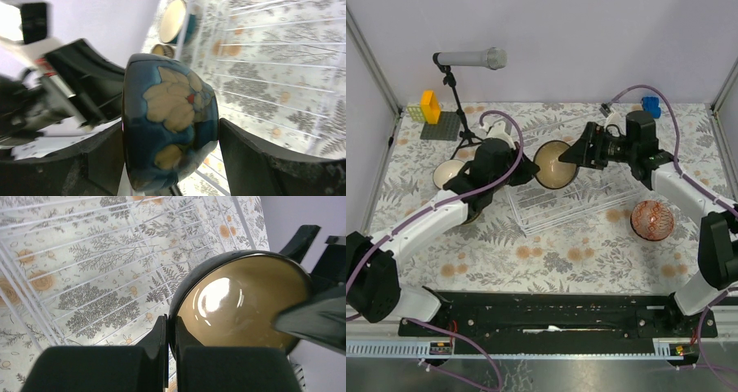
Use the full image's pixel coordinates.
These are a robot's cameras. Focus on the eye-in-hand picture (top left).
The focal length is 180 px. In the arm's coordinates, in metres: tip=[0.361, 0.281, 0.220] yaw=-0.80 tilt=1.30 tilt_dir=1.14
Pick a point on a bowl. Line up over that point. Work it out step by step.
Bowl: pixel (171, 122)
Going straight down, the gripper lands at: (282, 130)
Offset right in the picture ≈ 0.033 m (measured in the arm's xy plane; from this camera angle, the point appears left of the landing spot)
Offset up in the picture ≈ -0.006 m (measured in the arm's xy plane; from this camera angle, the point appears above the landing spot)
Picture right, in the arm's axes = (cos(yaw), sin(yaw)) = (cos(-0.80), sin(-0.80)) = (0.697, -0.717)
Picture up, in the arm's axes = (-sin(yaw), cos(yaw)) = (0.717, 0.697)
Move = offset right × picture right + offset up × picture up = 0.033 × (0.697, -0.717) + (-0.006) × (0.717, 0.697) = (0.019, -0.028) m
Goal = tip + move = (0.361, 0.281) + (0.019, -0.028) = (0.380, 0.253) m
Length of the move = √(0.019² + (-0.028)²) = 0.034 m
Lined up before moving (within 0.02 m)? 0.034 ≥ 0.02, so no
